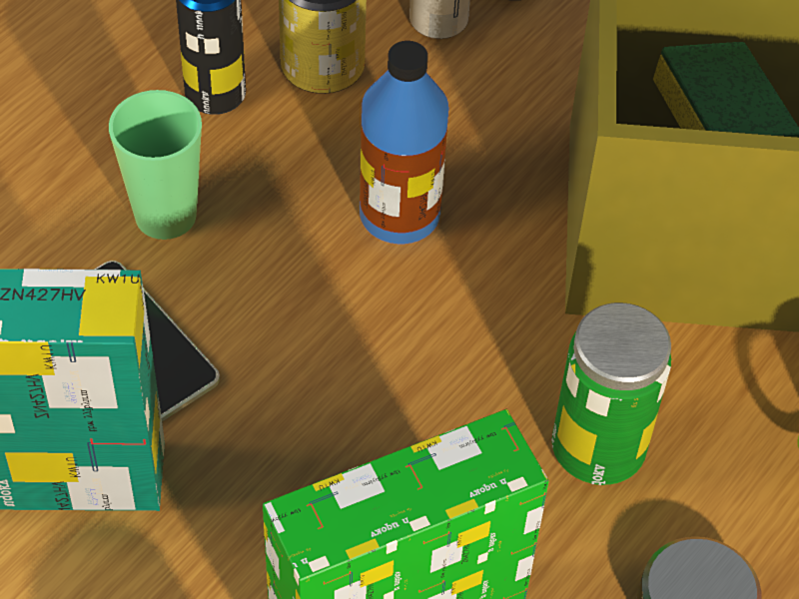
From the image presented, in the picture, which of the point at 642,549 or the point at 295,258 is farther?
the point at 295,258

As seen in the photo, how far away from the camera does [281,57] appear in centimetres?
160.5

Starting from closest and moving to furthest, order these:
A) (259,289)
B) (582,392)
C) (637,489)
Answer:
(582,392)
(637,489)
(259,289)

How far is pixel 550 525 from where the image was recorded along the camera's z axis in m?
1.37

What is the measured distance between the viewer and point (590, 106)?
54.53 inches

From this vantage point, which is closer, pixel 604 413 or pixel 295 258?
pixel 604 413

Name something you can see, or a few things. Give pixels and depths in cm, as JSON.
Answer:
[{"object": "cup", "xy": [160, 179], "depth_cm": 143.4}, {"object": "jar", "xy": [611, 392], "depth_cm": 128.5}]

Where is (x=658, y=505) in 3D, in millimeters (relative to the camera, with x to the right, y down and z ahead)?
(194, 154, 1382)

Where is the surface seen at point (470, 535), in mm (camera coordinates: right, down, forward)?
(45, 149, 1164)

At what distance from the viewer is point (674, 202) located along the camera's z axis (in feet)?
4.45

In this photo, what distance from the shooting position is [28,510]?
1363 millimetres

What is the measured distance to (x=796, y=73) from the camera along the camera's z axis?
1505mm

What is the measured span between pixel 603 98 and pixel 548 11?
1.216ft

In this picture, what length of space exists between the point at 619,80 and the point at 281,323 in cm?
34.7

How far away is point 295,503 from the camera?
113.5cm

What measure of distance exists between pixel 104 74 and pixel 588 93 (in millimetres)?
451

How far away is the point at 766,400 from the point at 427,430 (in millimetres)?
266

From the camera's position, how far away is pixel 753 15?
4.773 feet
